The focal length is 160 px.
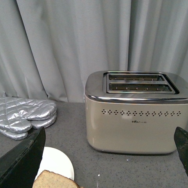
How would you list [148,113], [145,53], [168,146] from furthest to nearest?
[145,53] > [168,146] > [148,113]

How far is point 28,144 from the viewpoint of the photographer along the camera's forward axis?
7.9 cm

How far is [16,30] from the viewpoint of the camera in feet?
1.620

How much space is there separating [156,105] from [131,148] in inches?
5.22

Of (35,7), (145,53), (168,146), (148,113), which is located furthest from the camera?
(145,53)

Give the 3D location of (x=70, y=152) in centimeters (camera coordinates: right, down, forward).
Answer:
(-6.4, 15.9, 41.7)

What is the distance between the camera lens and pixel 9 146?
17.38 inches

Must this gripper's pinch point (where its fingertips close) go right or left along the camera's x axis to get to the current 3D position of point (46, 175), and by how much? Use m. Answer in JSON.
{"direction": "left", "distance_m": 0.112}

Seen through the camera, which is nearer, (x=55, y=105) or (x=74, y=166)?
(x=74, y=166)

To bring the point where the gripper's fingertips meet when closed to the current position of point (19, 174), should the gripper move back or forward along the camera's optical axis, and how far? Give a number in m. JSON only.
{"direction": "back", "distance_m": 0.029}

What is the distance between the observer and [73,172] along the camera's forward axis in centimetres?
35.0

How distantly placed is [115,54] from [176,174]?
0.389m

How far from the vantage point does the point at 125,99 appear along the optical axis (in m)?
0.316

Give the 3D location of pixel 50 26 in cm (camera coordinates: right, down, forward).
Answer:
(-13.9, -21.8, 50.3)

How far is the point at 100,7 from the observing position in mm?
456

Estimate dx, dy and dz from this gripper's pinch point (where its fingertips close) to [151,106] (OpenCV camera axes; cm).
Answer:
(10.9, 0.2, 21.8)

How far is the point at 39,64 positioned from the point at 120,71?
0.949ft

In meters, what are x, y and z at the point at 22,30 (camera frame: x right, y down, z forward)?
(-0.230, -0.204, 0.498)

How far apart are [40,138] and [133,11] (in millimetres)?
514

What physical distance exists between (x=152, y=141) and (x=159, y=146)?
0.028m

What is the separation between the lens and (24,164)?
7.4 cm

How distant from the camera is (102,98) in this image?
322mm

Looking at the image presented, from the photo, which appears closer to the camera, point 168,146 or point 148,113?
point 148,113

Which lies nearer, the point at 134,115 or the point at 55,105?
the point at 134,115

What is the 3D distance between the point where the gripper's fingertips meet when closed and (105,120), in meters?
0.251

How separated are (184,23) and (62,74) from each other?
436mm

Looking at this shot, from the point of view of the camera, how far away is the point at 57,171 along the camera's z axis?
36.8cm
